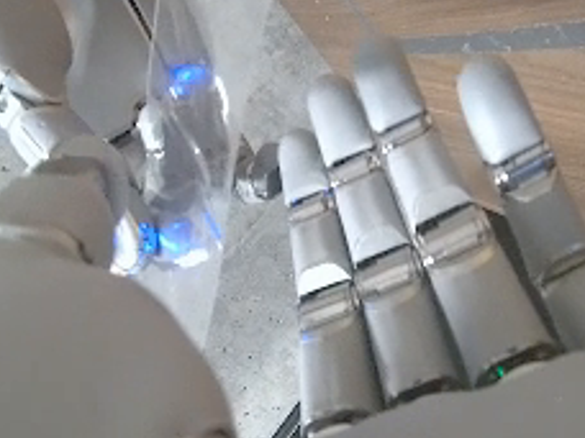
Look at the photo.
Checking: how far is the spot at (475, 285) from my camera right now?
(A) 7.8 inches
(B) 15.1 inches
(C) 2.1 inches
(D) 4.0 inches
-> (D) 4.0 inches
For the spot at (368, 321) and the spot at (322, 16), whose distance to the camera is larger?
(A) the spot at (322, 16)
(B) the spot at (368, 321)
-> (A) the spot at (322, 16)
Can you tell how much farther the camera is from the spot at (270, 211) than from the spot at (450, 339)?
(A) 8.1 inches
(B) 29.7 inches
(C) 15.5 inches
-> (B) 29.7 inches
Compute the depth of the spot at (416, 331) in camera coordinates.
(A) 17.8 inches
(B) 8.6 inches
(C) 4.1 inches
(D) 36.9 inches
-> (C) 4.1 inches
